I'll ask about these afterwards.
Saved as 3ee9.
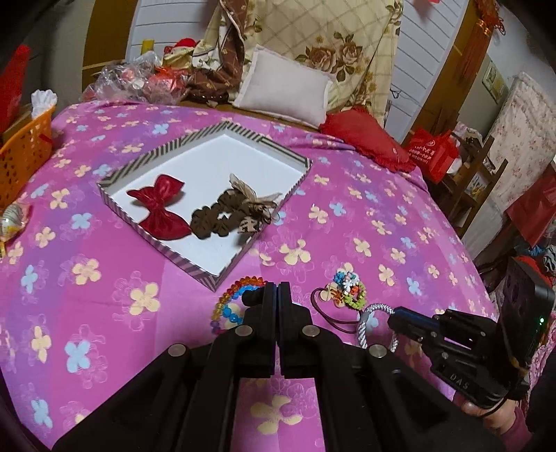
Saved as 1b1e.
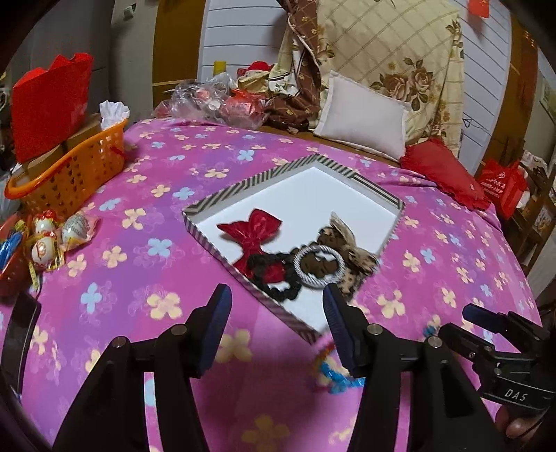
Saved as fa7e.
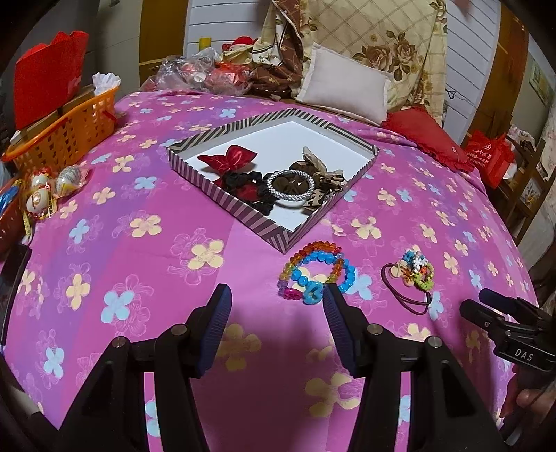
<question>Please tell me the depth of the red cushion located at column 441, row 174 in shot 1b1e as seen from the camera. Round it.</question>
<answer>roughly 59 cm</answer>
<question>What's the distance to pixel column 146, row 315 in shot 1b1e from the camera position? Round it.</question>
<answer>roughly 19 cm</answer>
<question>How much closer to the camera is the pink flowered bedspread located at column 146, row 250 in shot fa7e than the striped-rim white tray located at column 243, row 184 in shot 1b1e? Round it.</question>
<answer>13 cm</answer>
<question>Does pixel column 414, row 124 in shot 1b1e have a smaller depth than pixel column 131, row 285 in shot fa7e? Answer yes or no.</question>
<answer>no</answer>
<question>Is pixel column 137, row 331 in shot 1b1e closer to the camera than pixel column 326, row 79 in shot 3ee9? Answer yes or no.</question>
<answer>yes</answer>
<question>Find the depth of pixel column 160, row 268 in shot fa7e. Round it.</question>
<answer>roughly 19 cm</answer>
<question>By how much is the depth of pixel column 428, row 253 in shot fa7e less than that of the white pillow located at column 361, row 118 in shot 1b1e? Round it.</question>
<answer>48 cm</answer>
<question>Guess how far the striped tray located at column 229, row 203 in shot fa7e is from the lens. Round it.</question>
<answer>roughly 23 cm</answer>
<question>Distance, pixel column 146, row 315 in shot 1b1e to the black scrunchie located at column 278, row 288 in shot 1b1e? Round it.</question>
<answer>roughly 15 cm</answer>
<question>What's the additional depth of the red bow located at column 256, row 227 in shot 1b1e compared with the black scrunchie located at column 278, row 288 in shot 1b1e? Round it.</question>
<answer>roughly 4 cm</answer>
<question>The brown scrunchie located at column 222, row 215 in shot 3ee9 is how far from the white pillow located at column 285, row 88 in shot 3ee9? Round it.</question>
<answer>roughly 76 cm</answer>
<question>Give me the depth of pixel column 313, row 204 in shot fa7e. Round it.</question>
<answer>roughly 24 cm</answer>
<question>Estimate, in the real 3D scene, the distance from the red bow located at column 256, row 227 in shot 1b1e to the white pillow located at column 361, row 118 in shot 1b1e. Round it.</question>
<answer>roughly 76 cm</answer>
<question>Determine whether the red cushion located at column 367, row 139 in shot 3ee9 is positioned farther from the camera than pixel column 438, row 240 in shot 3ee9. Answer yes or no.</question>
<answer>yes</answer>
